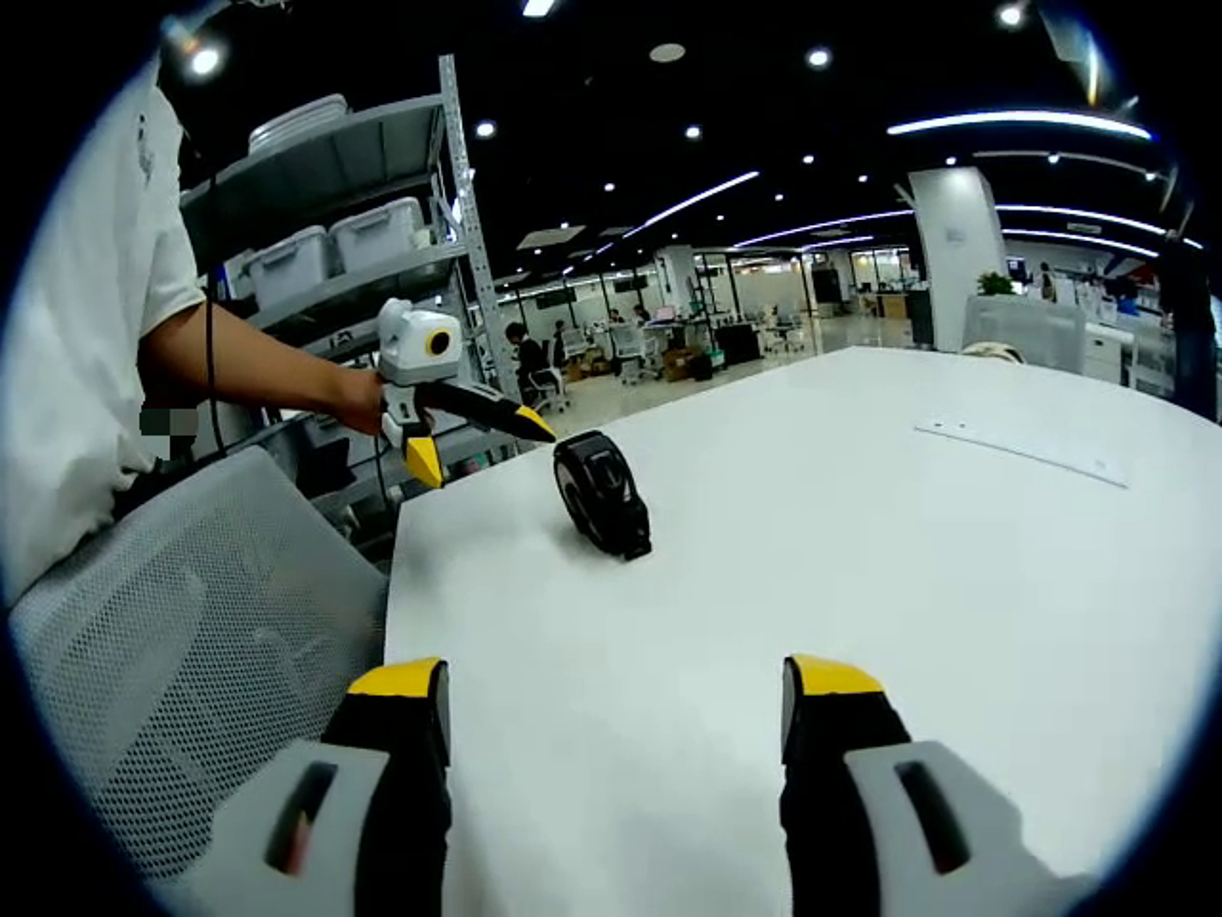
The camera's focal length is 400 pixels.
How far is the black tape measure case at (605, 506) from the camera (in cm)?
30.9
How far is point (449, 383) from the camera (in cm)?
36.5
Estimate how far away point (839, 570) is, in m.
0.23
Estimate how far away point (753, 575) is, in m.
0.25
